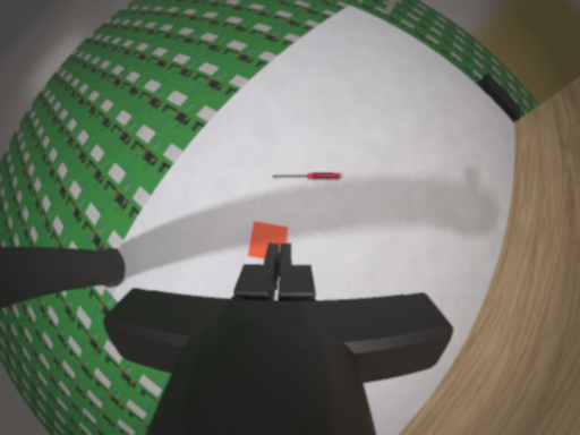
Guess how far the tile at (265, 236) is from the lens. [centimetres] 41.6 centimetres, roughly.
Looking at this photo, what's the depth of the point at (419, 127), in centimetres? Roughly 48.6 centimetres.
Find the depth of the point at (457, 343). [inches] Roughly 15.4 inches from the viewpoint.
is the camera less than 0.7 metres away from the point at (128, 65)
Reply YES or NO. NO
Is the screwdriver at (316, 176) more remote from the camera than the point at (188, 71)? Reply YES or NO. NO
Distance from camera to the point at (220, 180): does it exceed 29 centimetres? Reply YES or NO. YES
